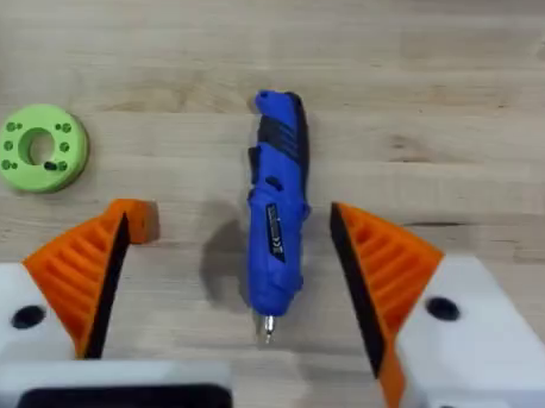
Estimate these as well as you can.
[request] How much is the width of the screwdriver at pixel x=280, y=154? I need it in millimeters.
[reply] Just about 49 mm.
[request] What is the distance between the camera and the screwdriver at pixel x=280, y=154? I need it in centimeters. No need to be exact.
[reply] It's 39 cm away.
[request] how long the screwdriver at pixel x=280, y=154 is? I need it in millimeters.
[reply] I'd guess 198 mm.
